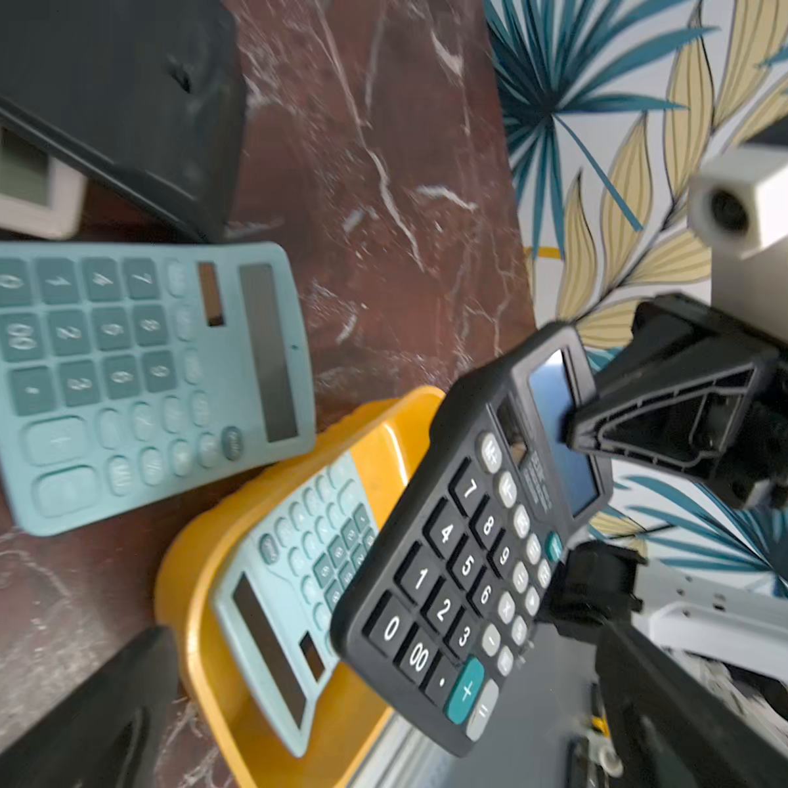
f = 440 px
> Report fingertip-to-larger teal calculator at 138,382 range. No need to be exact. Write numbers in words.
seven inches
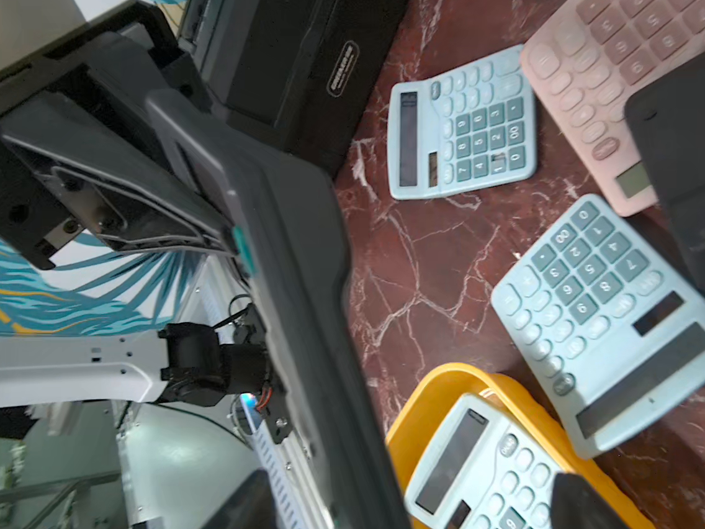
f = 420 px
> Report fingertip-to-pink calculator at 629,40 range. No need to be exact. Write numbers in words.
twelve inches
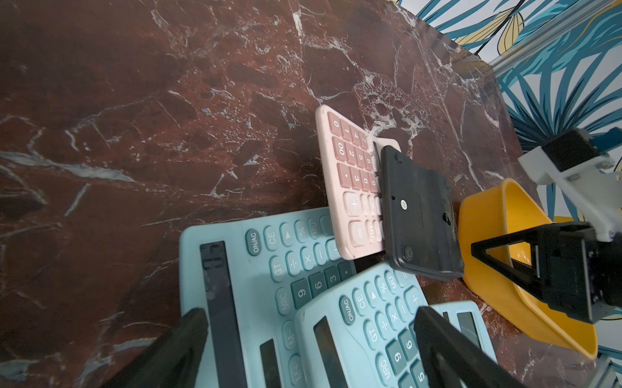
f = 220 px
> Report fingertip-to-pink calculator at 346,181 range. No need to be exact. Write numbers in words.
four inches
